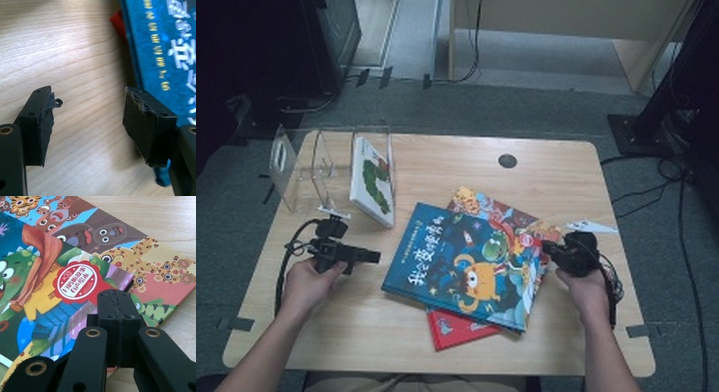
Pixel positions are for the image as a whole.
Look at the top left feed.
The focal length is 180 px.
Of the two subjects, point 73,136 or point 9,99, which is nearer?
point 9,99

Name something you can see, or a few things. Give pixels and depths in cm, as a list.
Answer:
- blue picture book (184, 61): 16.2 cm

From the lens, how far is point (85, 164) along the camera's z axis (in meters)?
0.12

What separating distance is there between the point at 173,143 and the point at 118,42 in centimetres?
10.7

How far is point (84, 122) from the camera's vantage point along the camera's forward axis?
0.13 m

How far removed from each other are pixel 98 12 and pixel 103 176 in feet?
0.43

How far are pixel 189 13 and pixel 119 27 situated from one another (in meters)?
0.07

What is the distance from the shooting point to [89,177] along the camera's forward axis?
0.12m

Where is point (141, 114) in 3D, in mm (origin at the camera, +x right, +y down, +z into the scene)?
(20, 8, 87)

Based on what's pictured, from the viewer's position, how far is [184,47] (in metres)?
0.17

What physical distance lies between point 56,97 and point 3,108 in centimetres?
3.5

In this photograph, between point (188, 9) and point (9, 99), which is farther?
point (188, 9)

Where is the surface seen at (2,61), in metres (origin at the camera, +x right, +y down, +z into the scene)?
(-0.058, -0.022, 0.100)

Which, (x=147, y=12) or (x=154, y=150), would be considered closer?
(x=154, y=150)

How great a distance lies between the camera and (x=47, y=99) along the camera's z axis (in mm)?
85

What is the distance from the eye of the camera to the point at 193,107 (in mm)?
159

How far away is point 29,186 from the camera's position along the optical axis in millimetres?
99

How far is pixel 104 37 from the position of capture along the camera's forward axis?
0.15 m
